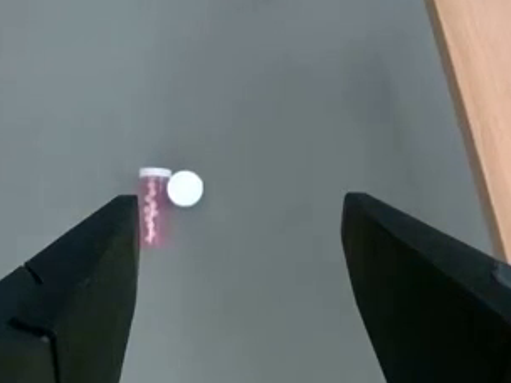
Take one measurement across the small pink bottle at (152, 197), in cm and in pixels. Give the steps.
Real size ≈ 6.3 cm
Edges: (149, 246), (155, 169)
Size in the image = sqrt((155 - 149)^2 + (246 - 169)^2) = 77 px
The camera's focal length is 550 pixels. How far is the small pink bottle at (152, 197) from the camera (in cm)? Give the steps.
Distance from the camera = focal length * real size / size in the image = 550 * 6.3 / 77 = 45.0 cm
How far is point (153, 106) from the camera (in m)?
0.481
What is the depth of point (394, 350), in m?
0.087
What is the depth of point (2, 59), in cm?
48.2
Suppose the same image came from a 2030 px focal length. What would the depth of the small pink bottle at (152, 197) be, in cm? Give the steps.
Distance from the camera = focal length * real size / size in the image = 2030 * 6.3 / 77 = 166.1 cm
